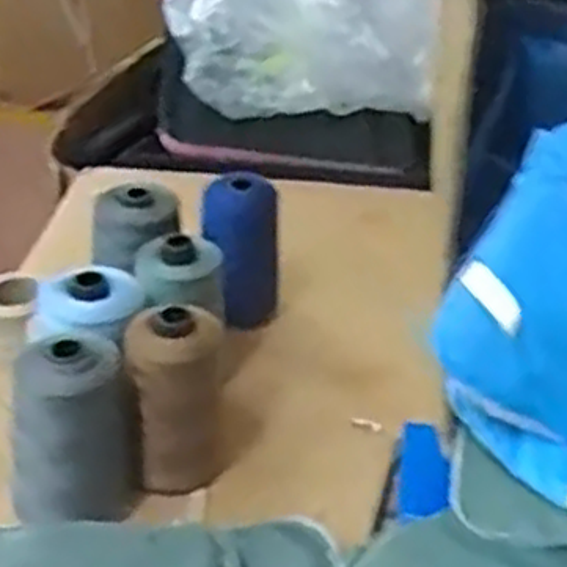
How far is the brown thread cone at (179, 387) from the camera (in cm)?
63.0
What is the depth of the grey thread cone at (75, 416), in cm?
61.3
